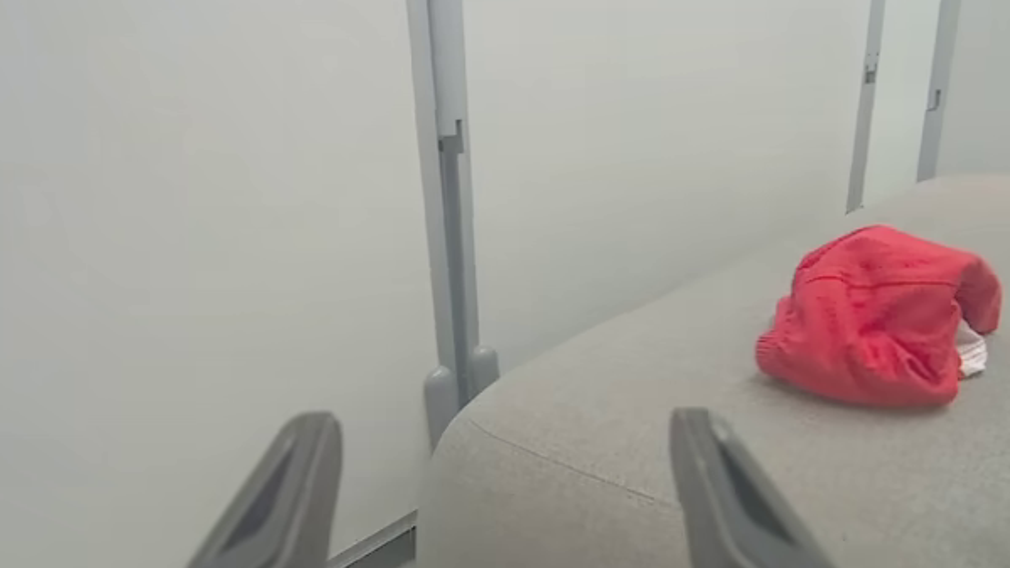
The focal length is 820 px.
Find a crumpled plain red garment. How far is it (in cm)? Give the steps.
Position in the image: (874, 316)
Edge pixels: (853, 407), (908, 235)
Size in pixels = √((908 − 853)² + (407 − 235)²) = 181 px
Actual size ≈ 11.0 cm
Depth = focal length × actual size ÷ size in pixels = 820 × 11.0 ÷ 181 = 49.8 cm
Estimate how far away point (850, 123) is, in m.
1.615
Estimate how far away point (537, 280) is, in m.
1.005
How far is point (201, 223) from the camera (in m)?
0.660
